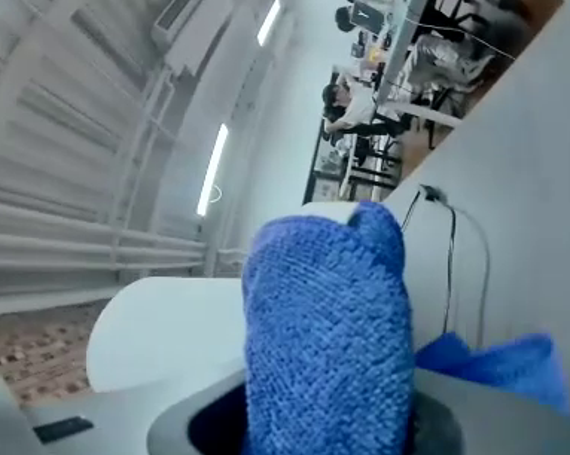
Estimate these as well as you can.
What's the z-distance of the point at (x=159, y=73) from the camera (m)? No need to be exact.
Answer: 1.9 m
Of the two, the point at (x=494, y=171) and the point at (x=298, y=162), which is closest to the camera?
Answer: The point at (x=494, y=171)
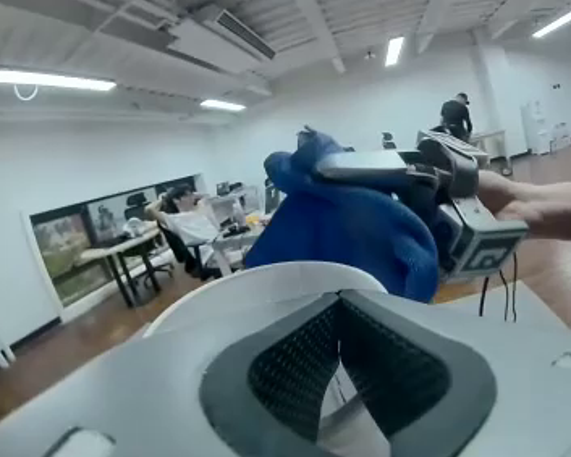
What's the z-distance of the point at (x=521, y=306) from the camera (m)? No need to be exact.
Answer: 0.4 m
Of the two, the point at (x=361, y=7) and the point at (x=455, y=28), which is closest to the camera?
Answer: The point at (x=361, y=7)
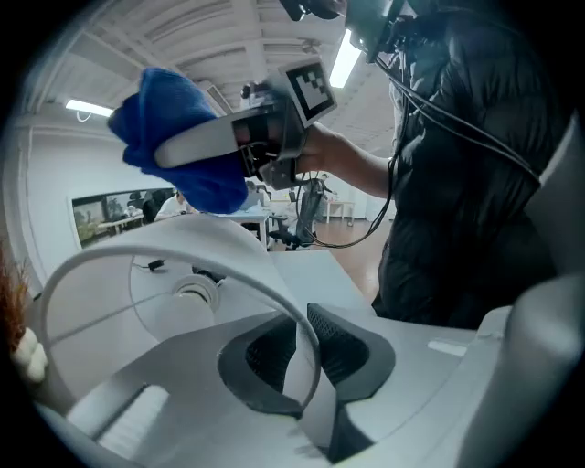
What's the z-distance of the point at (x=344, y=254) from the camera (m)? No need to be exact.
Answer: 2.3 m
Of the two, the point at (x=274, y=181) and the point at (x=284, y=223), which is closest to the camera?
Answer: The point at (x=274, y=181)
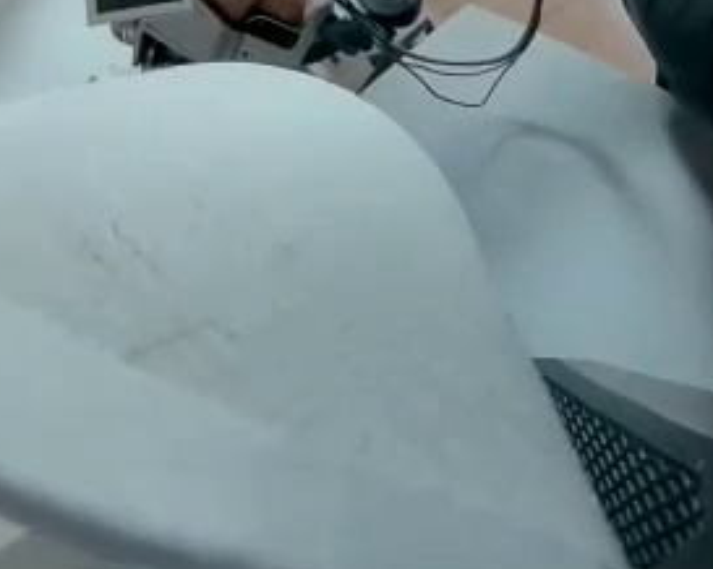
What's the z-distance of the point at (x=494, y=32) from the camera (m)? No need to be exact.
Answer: 0.4 m
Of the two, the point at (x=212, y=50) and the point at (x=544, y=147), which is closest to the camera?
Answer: The point at (x=212, y=50)
